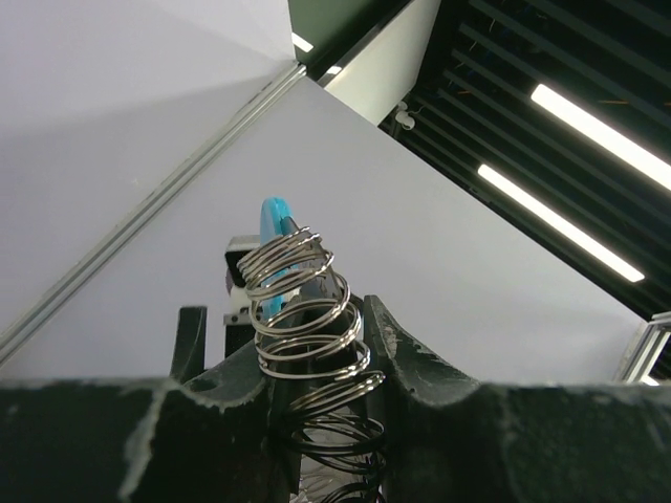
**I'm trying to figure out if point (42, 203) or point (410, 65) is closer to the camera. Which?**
point (42, 203)

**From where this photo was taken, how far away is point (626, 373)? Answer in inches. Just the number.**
32.6

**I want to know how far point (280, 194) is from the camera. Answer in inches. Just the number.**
37.6

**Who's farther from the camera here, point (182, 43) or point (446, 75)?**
point (446, 75)

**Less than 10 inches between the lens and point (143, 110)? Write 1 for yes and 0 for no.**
0

